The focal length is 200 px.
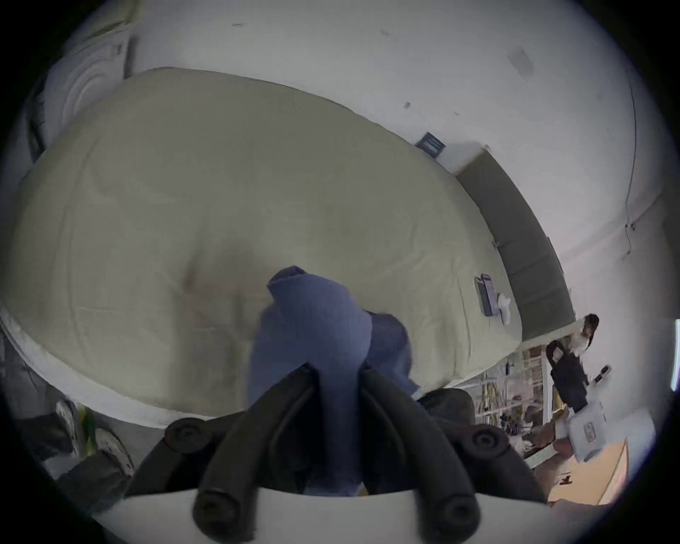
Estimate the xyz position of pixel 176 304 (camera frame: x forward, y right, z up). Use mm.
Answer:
(188, -198, -38)

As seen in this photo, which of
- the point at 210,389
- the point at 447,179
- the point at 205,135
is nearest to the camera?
the point at 210,389

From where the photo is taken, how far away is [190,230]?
0.225m

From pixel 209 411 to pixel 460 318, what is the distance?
1.805ft

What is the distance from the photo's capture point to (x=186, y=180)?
0.804ft

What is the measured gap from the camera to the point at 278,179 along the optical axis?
34.1 centimetres

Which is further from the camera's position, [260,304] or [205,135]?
[205,135]

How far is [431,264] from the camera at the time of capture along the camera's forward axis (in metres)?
0.472

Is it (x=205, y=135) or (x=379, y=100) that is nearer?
(x=205, y=135)

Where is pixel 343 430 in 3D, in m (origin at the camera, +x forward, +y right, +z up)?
(0.073, 0.001, -0.071)

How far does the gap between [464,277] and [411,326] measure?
328 mm

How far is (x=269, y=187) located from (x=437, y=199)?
63.4cm

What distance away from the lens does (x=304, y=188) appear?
1.186 feet

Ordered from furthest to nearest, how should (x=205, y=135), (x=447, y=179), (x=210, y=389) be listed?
(x=447, y=179)
(x=205, y=135)
(x=210, y=389)

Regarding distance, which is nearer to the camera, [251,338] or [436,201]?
[251,338]

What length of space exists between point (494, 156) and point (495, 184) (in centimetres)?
44.4

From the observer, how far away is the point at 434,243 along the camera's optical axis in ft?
1.719

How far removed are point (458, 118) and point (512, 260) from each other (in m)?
0.865

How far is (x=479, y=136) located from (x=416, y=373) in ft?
4.704

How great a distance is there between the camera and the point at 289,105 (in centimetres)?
52.3

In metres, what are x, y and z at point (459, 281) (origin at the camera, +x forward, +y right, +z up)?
(0.521, 0.347, -0.025)

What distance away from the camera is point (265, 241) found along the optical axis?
27.9 cm

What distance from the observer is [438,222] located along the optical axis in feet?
1.955
